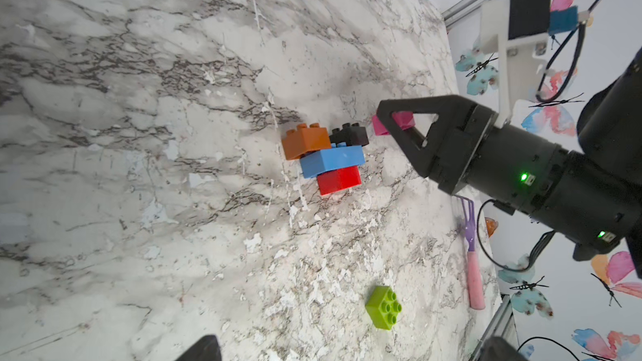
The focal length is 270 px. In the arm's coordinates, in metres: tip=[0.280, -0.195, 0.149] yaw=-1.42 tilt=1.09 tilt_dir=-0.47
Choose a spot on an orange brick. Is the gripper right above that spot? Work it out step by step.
Orange brick: at (306, 140)
Going straight down, the gripper lands at: (195, 323)
Error right in the picture ≈ 0.054 m
Error up in the picture ≈ 0.136 m
Picture right, in the arm's axes = (cos(yaw), sin(yaw)) = (cos(-1.42), sin(-1.42)) = (0.150, -0.989)
Picture up, in the arm's axes = (-sin(yaw), cos(yaw)) = (0.989, 0.150)
Move = error right * picture right + error up * picture up = 0.054 * (0.150, -0.989) + 0.136 * (0.989, 0.150) = (0.143, -0.033) m
Target = tip + move = (0.280, -0.195) + (0.143, -0.033) = (0.423, -0.228) m
Distance to move = sqrt(0.143^2 + (-0.033)^2) = 0.147 m
Lined up (within 0.02 m)? 0.147 >= 0.02, so no
